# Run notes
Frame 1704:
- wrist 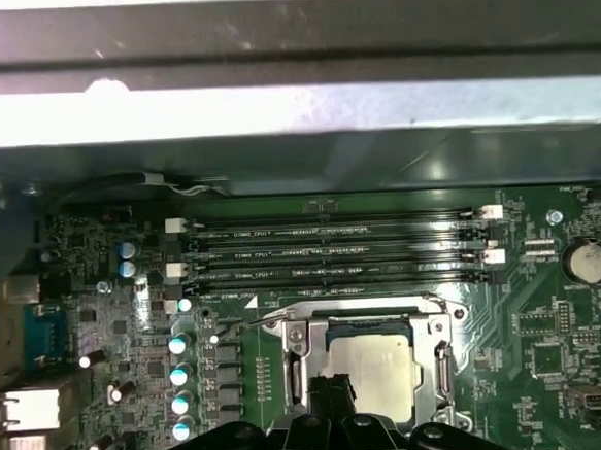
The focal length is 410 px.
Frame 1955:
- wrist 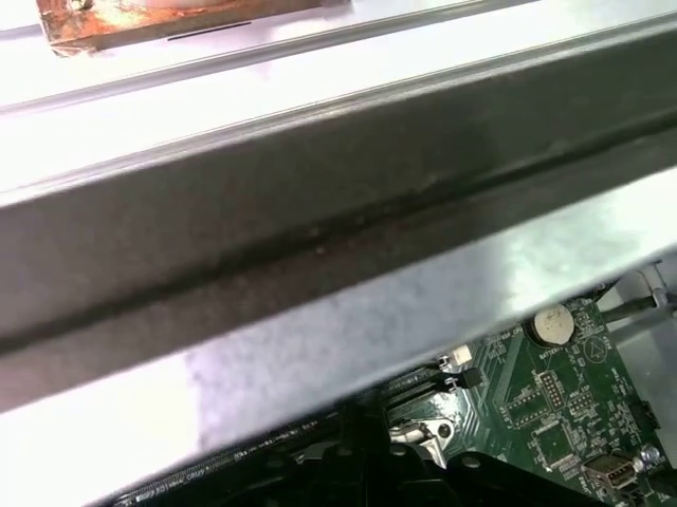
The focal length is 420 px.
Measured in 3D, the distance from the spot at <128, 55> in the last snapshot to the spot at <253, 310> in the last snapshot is 21.9 cm.
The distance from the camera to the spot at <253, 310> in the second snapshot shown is 2.7 cm.
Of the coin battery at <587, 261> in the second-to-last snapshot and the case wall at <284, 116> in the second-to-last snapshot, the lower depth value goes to the case wall.
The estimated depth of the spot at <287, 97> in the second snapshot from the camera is 20.7 cm.
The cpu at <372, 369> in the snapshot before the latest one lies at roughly 19.5 cm from the camera.
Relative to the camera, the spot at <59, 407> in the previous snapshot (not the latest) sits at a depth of 17.4 cm.
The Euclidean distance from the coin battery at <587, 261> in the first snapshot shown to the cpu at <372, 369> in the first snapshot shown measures 12.0 cm.
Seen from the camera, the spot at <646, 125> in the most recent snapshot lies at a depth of 3.5 cm.
